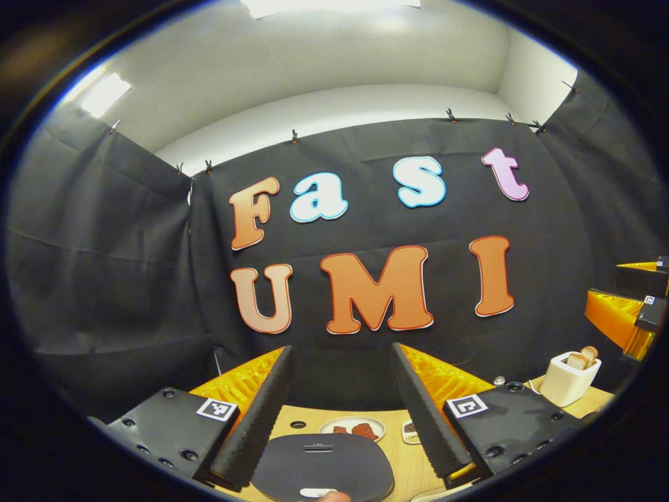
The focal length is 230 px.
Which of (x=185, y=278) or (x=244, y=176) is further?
(x=244, y=176)

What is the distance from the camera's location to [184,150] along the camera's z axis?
4.654 feet

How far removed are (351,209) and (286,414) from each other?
94.7 centimetres

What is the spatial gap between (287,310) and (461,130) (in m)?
1.157

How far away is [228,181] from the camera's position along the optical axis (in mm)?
1115

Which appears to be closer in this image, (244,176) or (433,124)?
(433,124)

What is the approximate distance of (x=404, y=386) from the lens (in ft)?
0.330

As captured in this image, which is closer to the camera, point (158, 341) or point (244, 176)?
point (158, 341)

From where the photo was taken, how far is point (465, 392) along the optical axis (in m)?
0.068

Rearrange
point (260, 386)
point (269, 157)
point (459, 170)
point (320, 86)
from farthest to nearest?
1. point (320, 86)
2. point (269, 157)
3. point (459, 170)
4. point (260, 386)

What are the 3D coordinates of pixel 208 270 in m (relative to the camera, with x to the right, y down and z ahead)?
(-0.653, 0.110, 1.018)

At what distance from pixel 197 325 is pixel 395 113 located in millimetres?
1822

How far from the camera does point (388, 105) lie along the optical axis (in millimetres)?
1152

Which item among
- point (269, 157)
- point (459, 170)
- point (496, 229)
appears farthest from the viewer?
point (269, 157)

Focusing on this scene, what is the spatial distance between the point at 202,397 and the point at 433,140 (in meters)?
1.050

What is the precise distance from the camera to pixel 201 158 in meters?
1.331

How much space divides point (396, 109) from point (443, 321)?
4.691ft

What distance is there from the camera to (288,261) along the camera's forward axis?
2.832 feet

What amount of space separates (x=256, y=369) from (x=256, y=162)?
4.007 ft

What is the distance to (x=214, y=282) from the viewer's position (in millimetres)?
1009

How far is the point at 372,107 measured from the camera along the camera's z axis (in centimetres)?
117.7

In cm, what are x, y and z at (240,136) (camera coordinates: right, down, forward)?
(-67.7, -94.2, 131.5)

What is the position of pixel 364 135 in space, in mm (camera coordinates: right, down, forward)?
(139, -607, 902)
